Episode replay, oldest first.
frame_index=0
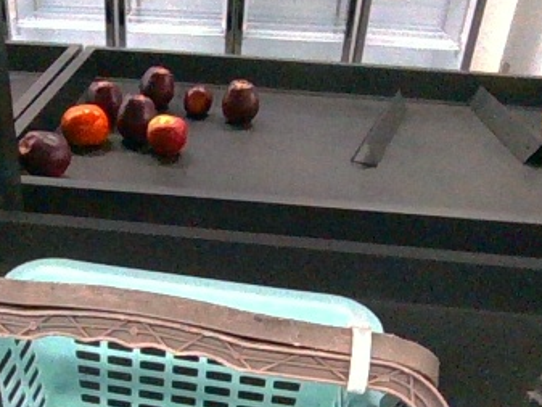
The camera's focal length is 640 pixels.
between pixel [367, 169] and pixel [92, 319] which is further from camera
pixel [367, 169]
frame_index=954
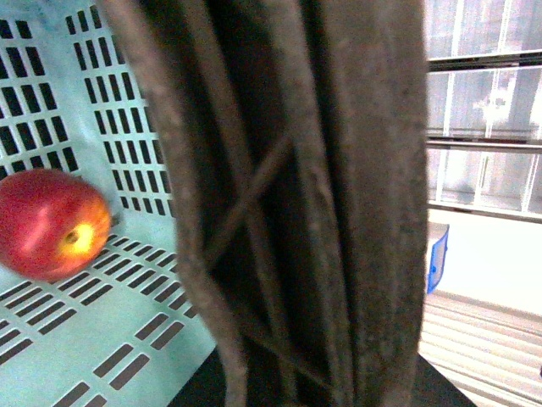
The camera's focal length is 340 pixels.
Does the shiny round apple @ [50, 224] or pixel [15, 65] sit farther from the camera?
pixel [15, 65]
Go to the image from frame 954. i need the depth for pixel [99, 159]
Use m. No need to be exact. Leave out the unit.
0.3
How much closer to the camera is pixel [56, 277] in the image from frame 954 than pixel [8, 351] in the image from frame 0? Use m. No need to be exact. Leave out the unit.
0.2
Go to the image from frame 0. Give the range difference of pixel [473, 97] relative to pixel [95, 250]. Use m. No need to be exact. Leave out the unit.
0.8
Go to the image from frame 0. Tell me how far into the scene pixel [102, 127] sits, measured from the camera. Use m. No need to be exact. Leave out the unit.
1.2
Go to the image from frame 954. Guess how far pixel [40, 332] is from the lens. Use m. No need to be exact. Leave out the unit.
0.2
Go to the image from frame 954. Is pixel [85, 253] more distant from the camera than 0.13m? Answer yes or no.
Yes.
